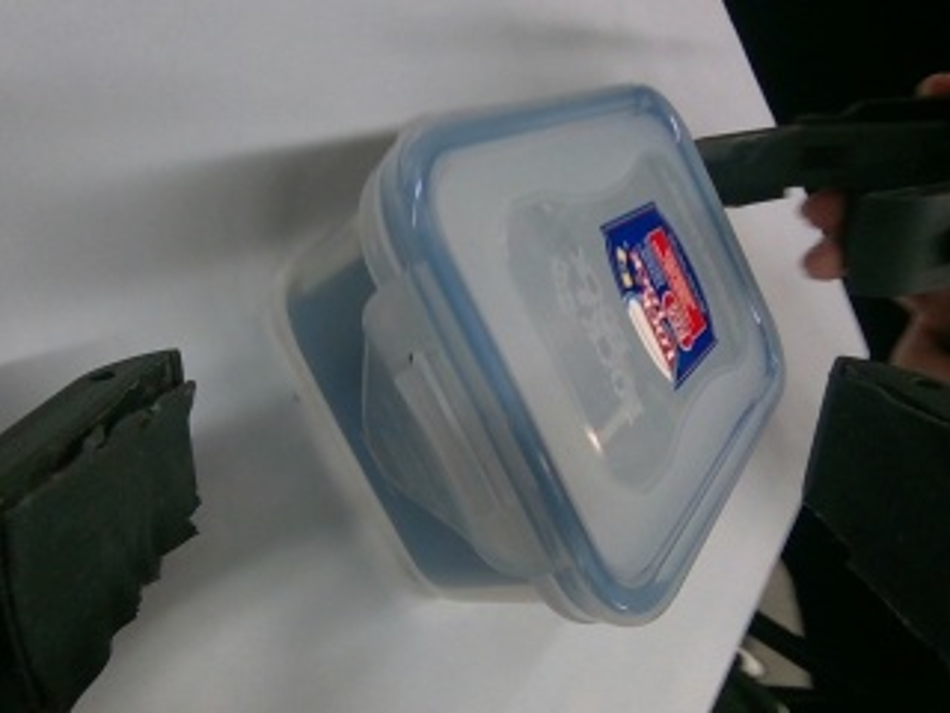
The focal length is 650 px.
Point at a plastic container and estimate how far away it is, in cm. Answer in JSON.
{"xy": [571, 378], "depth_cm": 10.9}
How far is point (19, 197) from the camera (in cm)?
10.5
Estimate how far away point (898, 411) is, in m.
0.074
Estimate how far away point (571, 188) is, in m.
0.126
